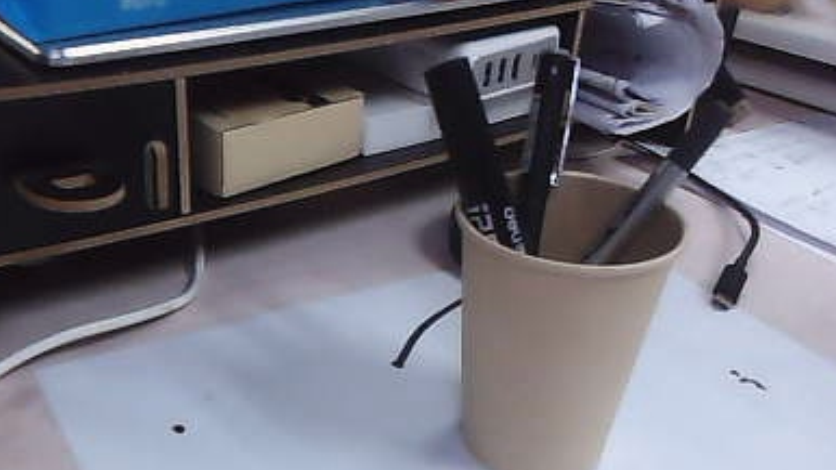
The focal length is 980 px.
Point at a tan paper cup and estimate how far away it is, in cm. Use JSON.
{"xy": [551, 321], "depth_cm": 31.1}
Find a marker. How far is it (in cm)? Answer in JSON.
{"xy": [484, 200], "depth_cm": 31.9}
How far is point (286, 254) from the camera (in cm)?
49.0
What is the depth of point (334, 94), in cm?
47.0
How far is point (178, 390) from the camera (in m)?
0.387
